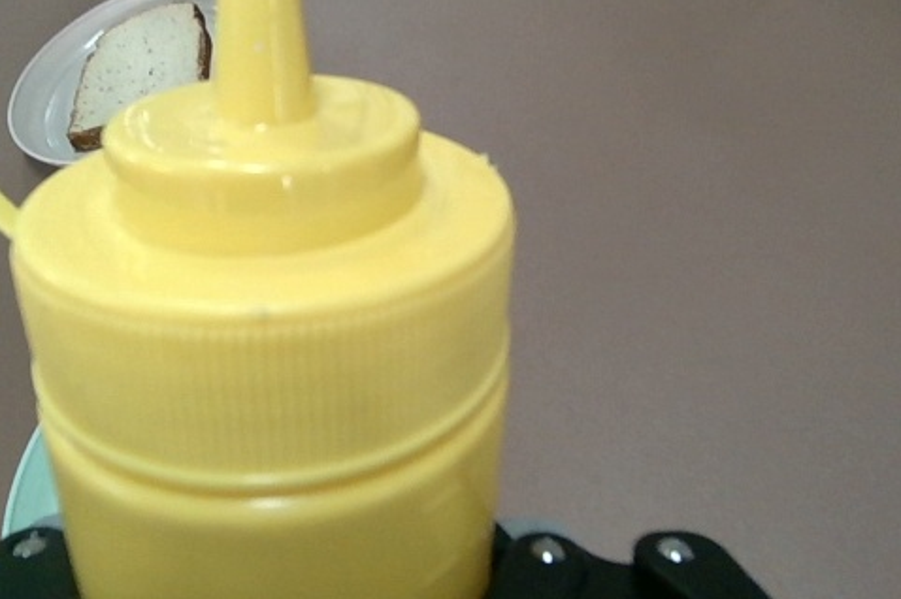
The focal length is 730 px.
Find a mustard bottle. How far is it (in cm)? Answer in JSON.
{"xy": [261, 287], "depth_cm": 6.8}
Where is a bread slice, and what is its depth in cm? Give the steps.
Location: (157, 51)
Opposite edges: (74, 106), (205, 24)
Apparent span = √((205 − 74)² + (106 − 24)²) = 155 px
Real span ≈ 11.5 cm
Depth = focal length × real span / apparent span = 730 × 11.5 / 155 = 54.2 cm
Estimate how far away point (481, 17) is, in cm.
50.8
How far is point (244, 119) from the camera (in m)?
0.081
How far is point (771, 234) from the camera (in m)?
0.353
